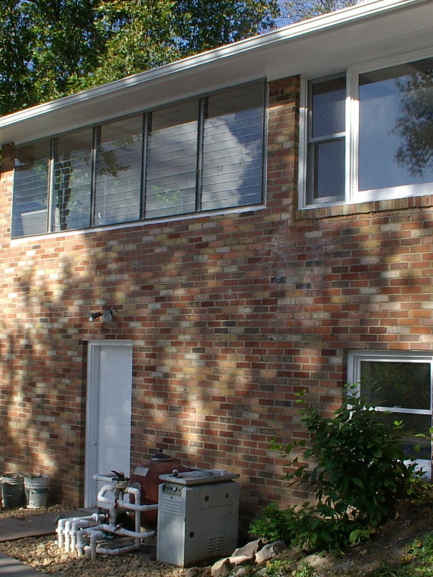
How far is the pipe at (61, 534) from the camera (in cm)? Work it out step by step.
Opposite edges: (61, 518), (59, 548)
Physical size ≈ 29.5 cm
Size in pixels = sqrt((61 - 59)^2 + (548 - 518)^2) = 30 px
Focal length ≈ 820 px
Depth = focal length * physical size / size in pixels = 820 * 29.5 / 30 = 806.3 cm
